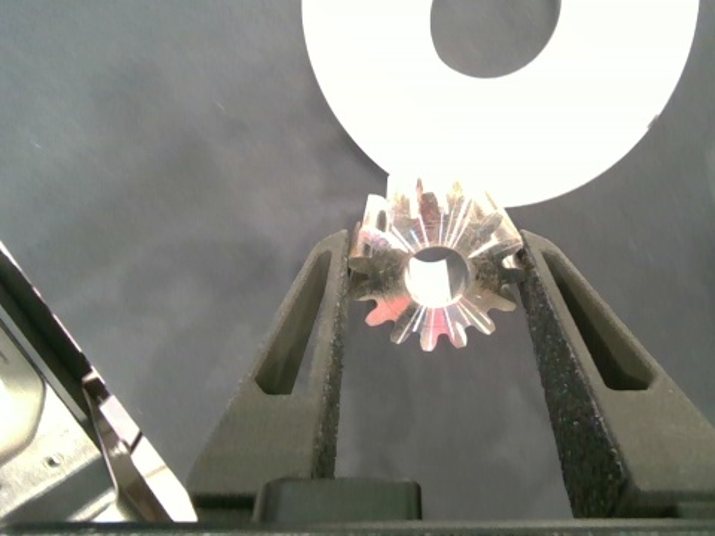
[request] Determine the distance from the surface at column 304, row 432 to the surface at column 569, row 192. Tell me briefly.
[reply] Roughly 6.2 in.
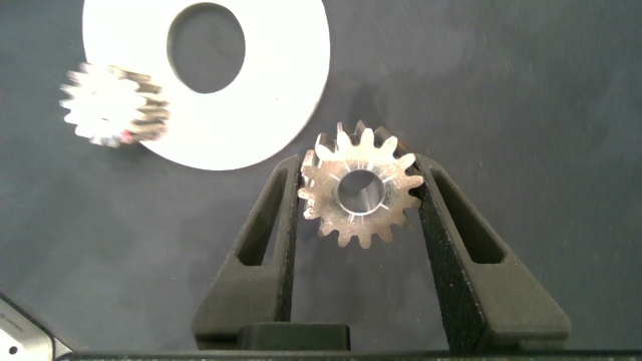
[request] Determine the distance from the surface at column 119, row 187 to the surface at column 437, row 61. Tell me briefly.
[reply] Roughly 8.3 in.
